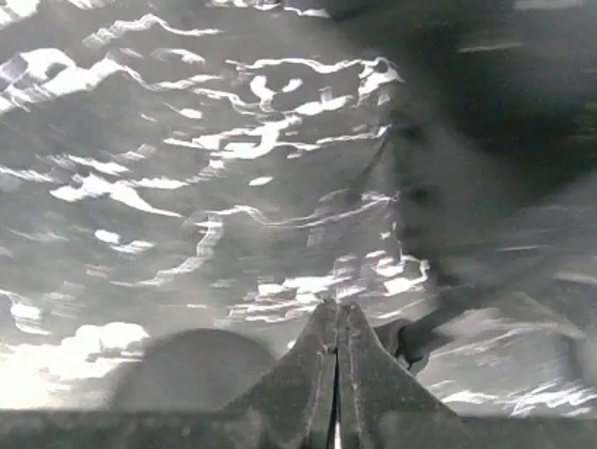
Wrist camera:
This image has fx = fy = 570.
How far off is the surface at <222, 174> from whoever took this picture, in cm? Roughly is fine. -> 36
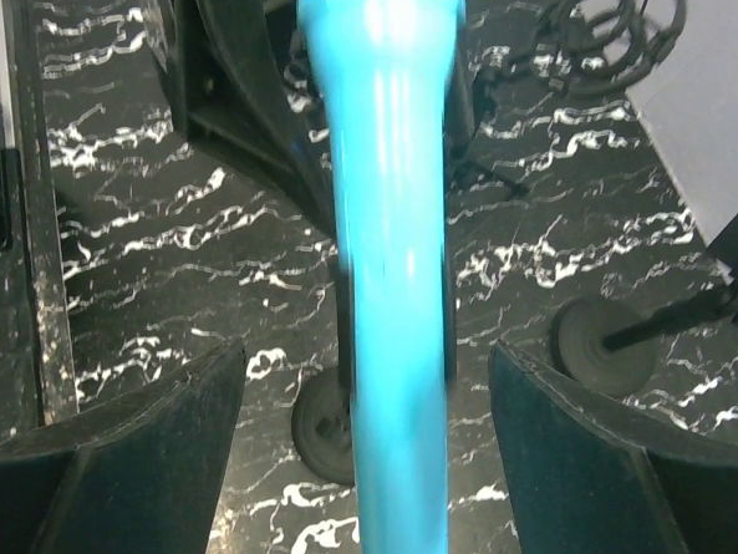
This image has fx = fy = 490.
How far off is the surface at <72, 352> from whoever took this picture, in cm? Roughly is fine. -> 48
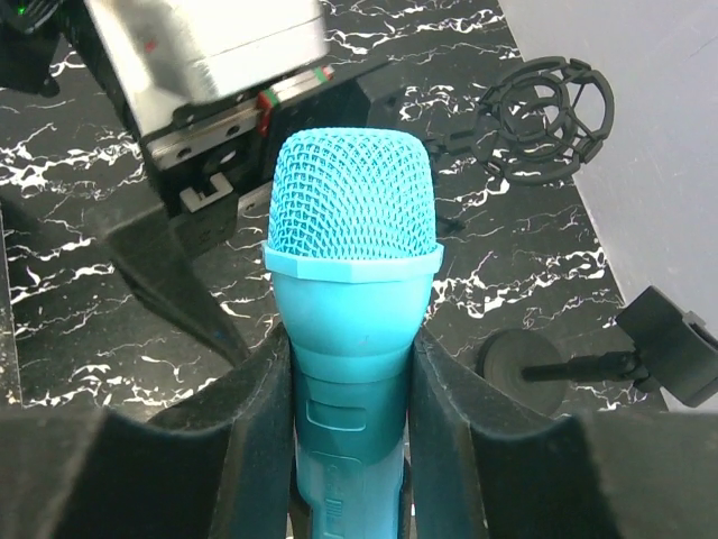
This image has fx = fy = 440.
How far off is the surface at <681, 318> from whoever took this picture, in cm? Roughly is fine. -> 31
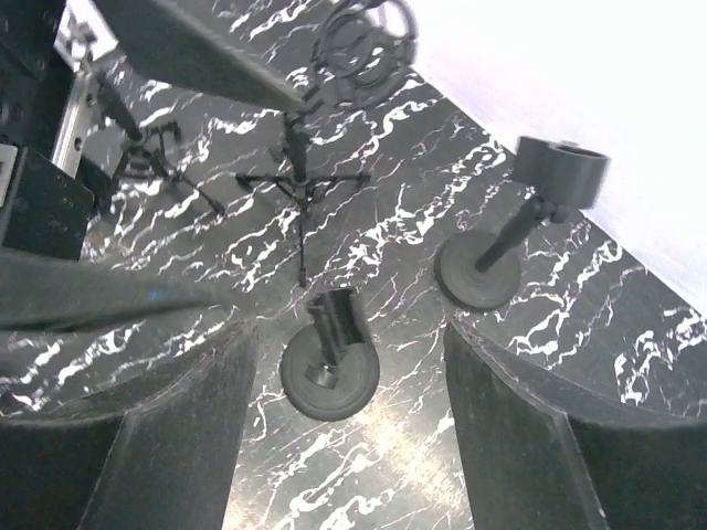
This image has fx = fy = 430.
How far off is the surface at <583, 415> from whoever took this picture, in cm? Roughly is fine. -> 7
